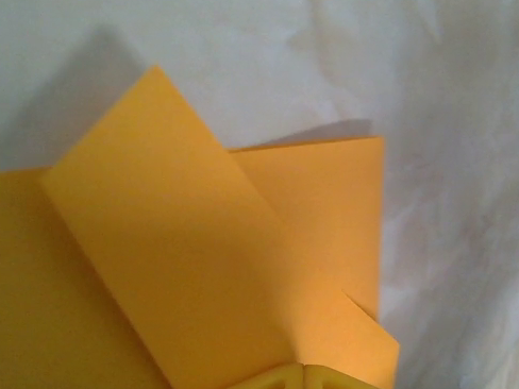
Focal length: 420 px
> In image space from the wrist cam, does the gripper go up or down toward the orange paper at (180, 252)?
up
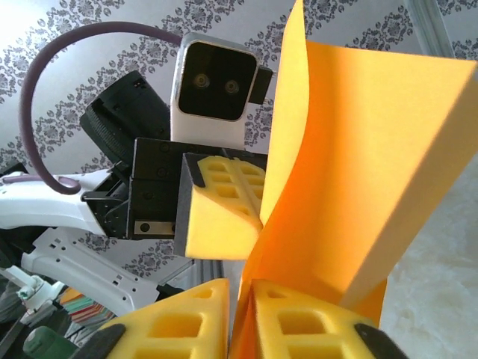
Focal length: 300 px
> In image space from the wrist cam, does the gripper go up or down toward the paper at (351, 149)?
up
